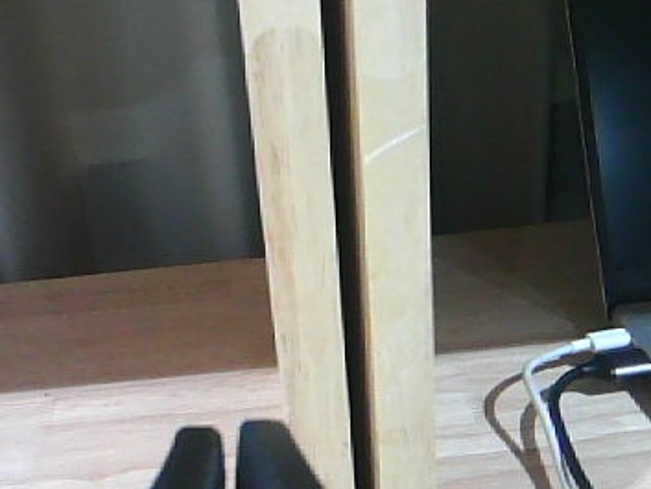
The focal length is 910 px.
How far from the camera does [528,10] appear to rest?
0.58 meters

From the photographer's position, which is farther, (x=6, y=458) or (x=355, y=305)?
(x=6, y=458)

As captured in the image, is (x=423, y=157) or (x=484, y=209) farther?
(x=484, y=209)

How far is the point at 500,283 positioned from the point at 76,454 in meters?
0.25

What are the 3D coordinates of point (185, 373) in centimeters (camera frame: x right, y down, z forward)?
(-7.0, 6.5, 45.1)

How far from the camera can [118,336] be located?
49.1cm

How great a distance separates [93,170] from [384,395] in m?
0.42

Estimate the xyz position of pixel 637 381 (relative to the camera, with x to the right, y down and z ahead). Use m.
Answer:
(0.137, 0.061, 0.424)

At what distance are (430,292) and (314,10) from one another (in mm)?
78

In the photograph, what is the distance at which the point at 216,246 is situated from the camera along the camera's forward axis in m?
0.63

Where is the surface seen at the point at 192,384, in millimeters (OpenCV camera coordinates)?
(-64, 68, 439)

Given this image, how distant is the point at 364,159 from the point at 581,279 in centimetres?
31.8

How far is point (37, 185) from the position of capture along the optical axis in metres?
0.61

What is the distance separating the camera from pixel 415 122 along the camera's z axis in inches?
8.80

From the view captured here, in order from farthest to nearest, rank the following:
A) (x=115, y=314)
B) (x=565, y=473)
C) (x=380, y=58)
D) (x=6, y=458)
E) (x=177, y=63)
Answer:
1. (x=177, y=63)
2. (x=115, y=314)
3. (x=6, y=458)
4. (x=565, y=473)
5. (x=380, y=58)

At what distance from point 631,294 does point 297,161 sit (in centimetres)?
28.2

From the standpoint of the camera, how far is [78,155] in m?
0.61

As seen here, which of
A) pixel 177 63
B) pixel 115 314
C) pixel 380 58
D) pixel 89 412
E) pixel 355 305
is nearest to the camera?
pixel 380 58

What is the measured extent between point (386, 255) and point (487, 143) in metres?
0.40

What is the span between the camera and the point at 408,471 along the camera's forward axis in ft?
0.87

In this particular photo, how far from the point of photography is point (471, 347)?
456 mm

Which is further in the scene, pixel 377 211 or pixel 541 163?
pixel 541 163

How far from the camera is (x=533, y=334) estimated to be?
1.522ft
